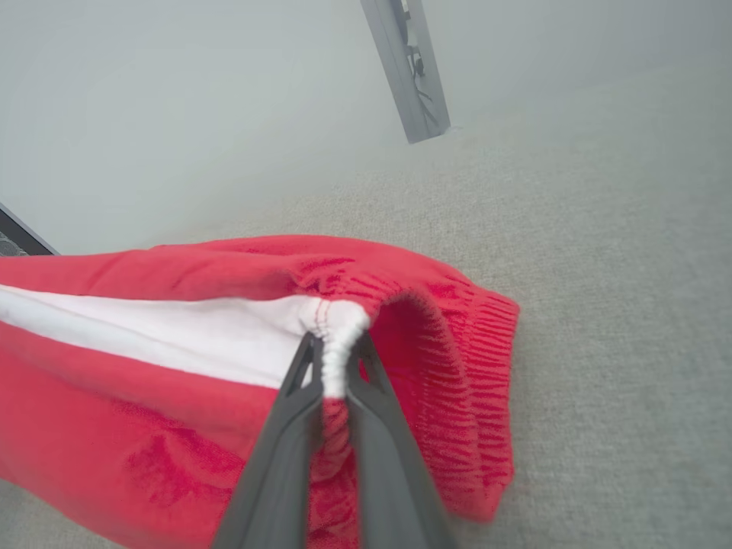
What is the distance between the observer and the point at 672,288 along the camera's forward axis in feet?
0.494

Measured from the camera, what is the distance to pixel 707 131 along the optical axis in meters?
0.210

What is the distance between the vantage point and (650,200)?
0.617 ft

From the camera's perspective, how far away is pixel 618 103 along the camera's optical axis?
263 mm

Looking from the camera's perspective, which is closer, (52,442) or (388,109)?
(52,442)

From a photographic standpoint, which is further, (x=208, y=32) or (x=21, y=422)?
(x=208, y=32)

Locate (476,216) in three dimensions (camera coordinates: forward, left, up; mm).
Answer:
(224, -62, 33)

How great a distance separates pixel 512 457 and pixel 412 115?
575 millimetres

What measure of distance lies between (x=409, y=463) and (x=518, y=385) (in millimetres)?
98

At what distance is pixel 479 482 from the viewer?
0.378 feet

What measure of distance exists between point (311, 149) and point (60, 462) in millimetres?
604

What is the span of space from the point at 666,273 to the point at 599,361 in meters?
0.049

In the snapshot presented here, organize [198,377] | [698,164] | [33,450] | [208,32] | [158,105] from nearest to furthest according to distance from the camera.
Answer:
[198,377], [33,450], [698,164], [208,32], [158,105]

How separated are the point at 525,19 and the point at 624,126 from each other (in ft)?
1.170

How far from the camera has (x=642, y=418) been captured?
12.2 cm

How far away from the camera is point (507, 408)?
128 mm

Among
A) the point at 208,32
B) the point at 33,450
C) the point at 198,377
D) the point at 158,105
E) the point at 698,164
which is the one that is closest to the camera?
the point at 198,377

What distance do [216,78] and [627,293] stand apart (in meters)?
0.641

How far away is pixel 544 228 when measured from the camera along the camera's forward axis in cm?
19.9

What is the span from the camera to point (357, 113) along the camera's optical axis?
61.3 cm

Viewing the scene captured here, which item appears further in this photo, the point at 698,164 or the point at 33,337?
the point at 698,164

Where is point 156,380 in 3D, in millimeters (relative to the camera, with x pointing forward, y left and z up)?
(119, 71, -36)

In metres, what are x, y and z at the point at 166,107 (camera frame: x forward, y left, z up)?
(0.639, 0.345, 0.288)
